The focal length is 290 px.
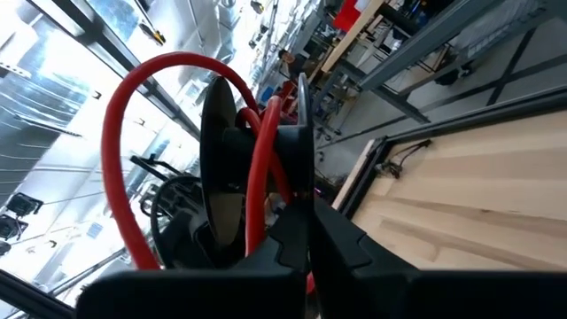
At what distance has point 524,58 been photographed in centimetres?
171.2

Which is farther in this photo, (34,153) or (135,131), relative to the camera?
(135,131)

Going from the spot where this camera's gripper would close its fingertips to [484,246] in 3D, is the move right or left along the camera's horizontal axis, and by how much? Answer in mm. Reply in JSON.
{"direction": "right", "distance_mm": 224}

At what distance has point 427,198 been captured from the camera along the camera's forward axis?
47.7cm

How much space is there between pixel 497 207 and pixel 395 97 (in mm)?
1834

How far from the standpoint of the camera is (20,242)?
3.208m

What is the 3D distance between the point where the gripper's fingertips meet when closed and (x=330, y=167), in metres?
4.165

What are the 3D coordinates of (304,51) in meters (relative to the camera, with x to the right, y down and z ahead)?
(0.390, -1.850, 5.048)

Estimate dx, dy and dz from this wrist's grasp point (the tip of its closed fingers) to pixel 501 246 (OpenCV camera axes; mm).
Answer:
(229, 80, 200)

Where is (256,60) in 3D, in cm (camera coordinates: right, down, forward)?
(-48.1, -179.9, 536.3)

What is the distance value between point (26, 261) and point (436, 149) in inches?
178.66

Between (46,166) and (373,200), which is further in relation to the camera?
(46,166)

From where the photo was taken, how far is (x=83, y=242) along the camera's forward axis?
4206mm

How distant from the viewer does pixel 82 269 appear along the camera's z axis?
4.295 meters

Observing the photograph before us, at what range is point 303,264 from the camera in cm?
5.9

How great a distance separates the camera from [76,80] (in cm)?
237.3

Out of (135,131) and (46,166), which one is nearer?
(46,166)

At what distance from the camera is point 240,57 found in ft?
17.465

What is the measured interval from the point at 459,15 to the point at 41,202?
4.184 meters

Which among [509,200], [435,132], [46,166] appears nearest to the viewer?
[509,200]

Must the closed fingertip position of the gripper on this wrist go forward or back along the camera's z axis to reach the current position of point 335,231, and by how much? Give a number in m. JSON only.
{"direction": "back", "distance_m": 0.035}

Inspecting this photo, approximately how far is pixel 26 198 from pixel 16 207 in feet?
0.402

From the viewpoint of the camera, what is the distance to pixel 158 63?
0.372 feet

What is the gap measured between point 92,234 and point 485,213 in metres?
5.197

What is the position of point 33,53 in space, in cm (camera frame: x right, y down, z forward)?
(-170.6, -70.6, 194.7)

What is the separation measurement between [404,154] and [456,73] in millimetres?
2073

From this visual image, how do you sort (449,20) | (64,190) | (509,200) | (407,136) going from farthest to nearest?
(64,190), (449,20), (407,136), (509,200)
